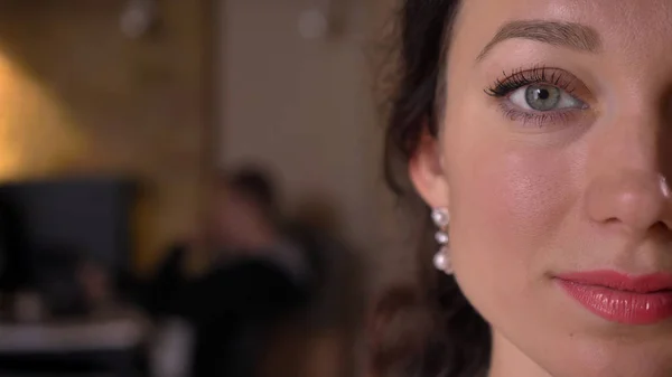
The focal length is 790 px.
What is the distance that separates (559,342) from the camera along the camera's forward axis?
1.91ft

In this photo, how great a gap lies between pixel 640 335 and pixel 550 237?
0.30 ft

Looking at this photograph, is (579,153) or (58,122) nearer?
(579,153)

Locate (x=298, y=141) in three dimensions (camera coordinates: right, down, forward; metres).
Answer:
(-0.17, -0.22, 3.61)

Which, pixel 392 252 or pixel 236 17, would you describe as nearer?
pixel 392 252

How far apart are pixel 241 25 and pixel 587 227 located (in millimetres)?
3163

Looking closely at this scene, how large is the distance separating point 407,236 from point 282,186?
8.65 feet

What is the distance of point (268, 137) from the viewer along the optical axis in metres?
3.61

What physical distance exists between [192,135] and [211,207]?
0.34 meters

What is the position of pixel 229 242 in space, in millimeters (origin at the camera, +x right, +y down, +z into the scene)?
(-443, 223, 3268)

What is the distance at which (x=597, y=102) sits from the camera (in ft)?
1.87

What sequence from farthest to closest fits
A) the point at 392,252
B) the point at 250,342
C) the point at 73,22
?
the point at 73,22, the point at 250,342, the point at 392,252

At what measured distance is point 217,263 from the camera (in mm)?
3236

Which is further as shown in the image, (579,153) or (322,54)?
(322,54)

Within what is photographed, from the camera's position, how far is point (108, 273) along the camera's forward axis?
346 cm

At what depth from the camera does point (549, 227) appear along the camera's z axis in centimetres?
58

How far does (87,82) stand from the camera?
3566 mm

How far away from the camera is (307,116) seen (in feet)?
11.8

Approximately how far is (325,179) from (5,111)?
1467 millimetres

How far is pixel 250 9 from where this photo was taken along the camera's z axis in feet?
11.6

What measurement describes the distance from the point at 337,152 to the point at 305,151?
149 mm

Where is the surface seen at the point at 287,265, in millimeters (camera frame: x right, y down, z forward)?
(-186, 296, 3018)

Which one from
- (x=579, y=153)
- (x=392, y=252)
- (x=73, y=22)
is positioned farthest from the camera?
(x=73, y=22)
